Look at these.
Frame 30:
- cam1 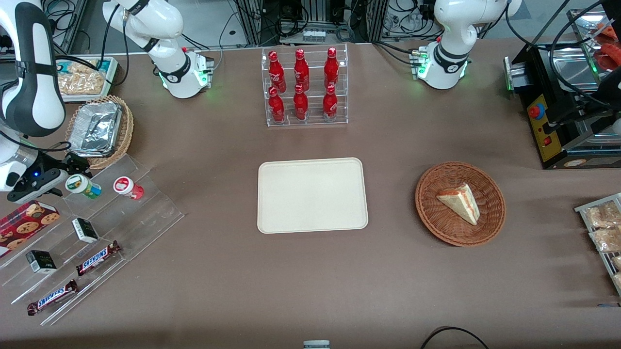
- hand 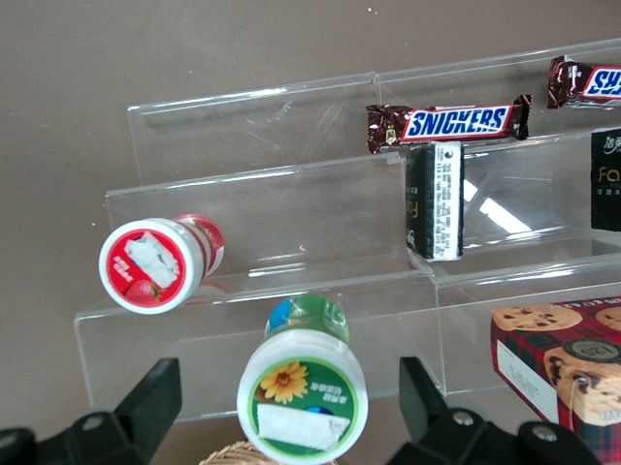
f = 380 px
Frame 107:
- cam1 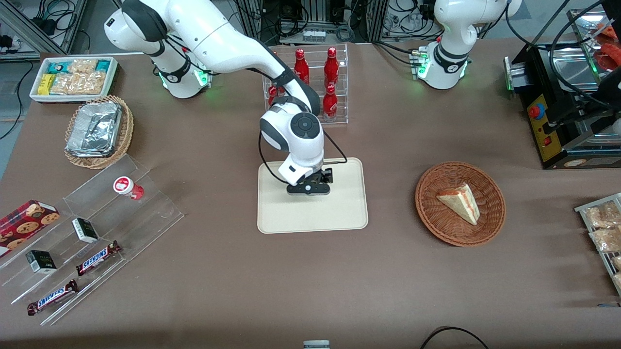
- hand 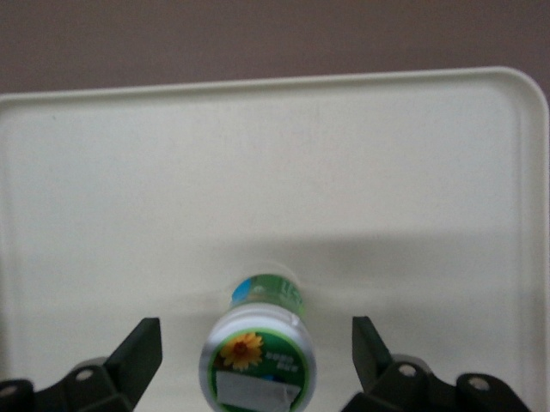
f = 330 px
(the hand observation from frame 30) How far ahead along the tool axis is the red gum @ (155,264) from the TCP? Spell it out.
two inches

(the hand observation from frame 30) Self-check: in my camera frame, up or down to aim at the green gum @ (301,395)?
down

